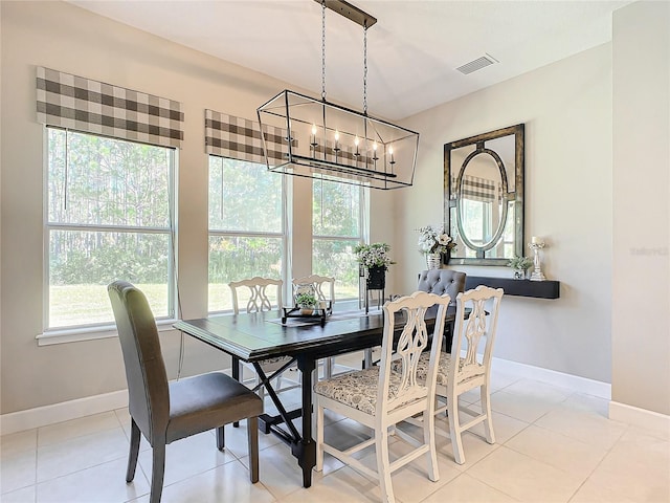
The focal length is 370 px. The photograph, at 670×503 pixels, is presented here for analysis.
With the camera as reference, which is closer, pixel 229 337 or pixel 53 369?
pixel 229 337

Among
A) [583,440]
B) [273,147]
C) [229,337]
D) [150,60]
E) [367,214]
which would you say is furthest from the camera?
[367,214]

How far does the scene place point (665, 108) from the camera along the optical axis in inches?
103

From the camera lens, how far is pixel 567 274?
3504mm

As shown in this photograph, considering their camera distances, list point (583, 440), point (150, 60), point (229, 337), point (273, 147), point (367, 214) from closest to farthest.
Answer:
point (229, 337), point (583, 440), point (150, 60), point (273, 147), point (367, 214)

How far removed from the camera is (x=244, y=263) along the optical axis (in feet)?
12.3

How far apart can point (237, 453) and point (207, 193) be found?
225 cm

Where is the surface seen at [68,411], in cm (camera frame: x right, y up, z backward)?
(-202, -121, -277)

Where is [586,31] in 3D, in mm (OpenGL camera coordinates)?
(2131, 1856, -3096)

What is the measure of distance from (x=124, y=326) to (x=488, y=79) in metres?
4.11

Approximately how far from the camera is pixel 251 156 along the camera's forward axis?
372 centimetres

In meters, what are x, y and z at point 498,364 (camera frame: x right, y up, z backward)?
(1.81, -1.25, -4.05)

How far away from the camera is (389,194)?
5172mm

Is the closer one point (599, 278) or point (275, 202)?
point (599, 278)

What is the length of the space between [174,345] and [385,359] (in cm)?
225

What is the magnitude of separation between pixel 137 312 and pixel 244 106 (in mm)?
2693

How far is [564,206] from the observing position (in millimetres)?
3539

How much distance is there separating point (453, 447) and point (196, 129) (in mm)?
3297

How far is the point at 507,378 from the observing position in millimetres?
3775

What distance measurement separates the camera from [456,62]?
357cm

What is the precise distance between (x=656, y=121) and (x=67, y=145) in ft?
14.4

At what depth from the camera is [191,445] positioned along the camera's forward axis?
2.42 metres

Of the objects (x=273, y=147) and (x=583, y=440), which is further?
(x=273, y=147)
